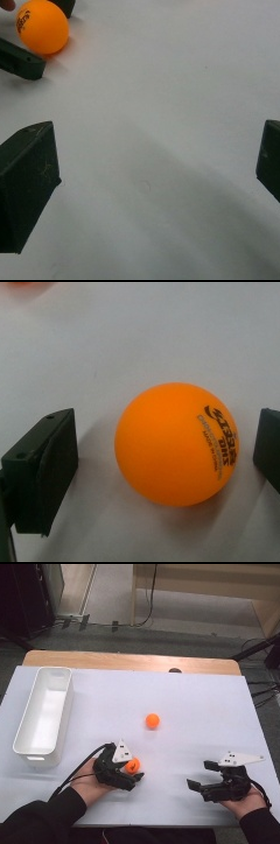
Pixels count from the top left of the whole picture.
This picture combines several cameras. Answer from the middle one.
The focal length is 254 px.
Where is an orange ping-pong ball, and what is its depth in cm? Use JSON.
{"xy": [176, 443], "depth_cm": 6.7}
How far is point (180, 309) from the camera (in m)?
0.144
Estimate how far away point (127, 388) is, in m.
0.119
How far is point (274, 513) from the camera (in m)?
0.093
